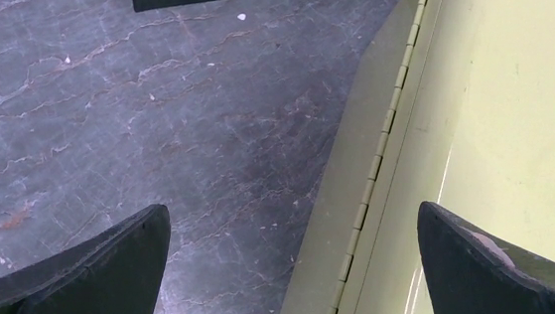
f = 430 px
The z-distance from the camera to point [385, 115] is 22 cm.
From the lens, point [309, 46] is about 40 cm away.
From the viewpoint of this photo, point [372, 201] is 20 cm away.
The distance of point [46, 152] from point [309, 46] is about 25 cm.
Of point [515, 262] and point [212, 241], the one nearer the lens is point [515, 262].
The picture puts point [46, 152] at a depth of 37 cm.
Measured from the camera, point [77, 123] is 37 cm away.
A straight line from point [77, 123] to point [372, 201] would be 28 cm long.
